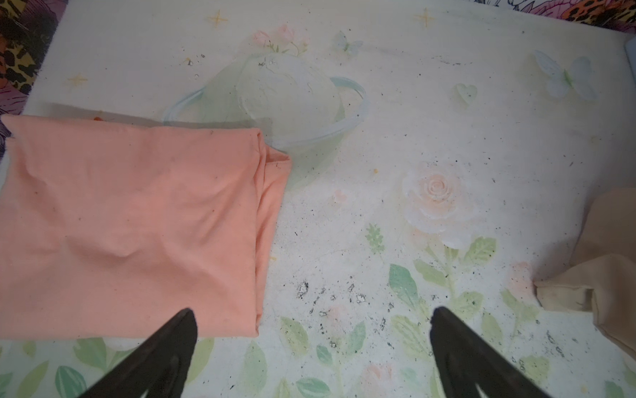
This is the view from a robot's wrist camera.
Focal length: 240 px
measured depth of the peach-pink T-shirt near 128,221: 26 centimetres
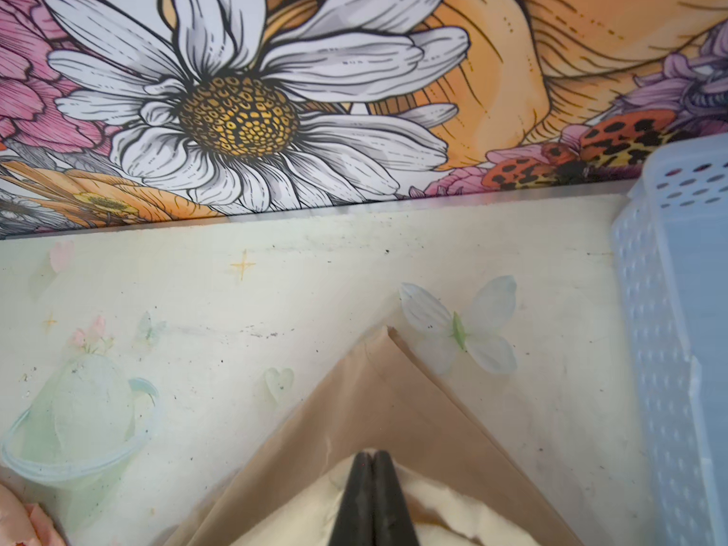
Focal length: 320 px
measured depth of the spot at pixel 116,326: 42 centimetres
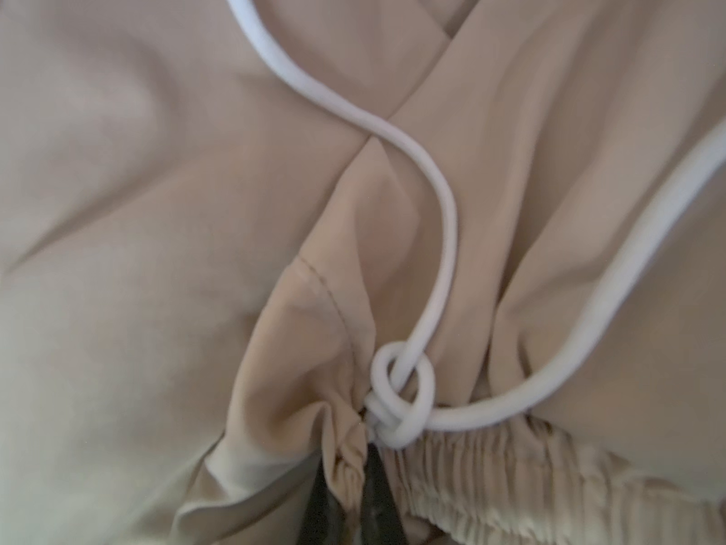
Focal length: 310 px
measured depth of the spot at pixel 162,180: 7 centimetres
